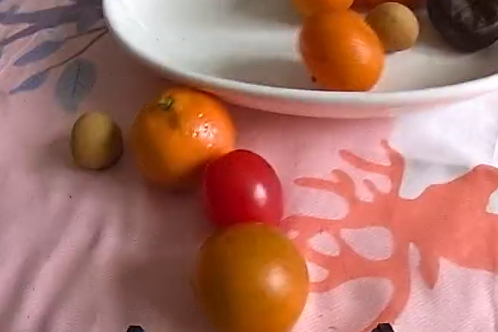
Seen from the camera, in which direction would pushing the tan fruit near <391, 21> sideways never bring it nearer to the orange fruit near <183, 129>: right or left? Right.
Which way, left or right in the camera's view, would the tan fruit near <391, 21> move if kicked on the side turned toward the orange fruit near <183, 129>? Right.
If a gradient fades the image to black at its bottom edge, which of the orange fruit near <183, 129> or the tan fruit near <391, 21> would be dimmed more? The orange fruit.
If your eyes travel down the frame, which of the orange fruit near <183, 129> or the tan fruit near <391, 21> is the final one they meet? The orange fruit.
